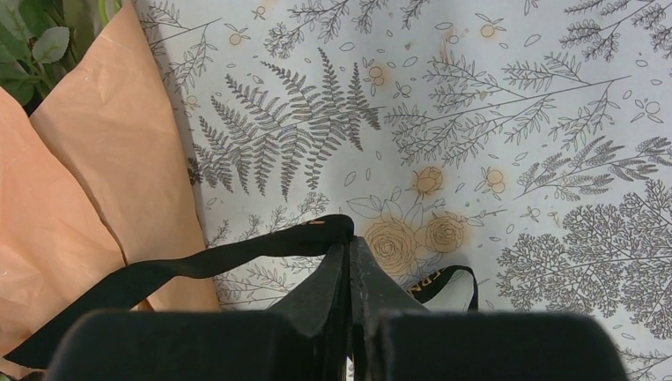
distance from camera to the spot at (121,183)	24.3 cm.
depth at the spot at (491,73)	25.1 cm.
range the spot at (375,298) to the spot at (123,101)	24.3 cm.
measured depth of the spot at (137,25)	26.7 cm.
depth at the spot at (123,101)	25.8 cm.
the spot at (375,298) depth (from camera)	8.6 cm.
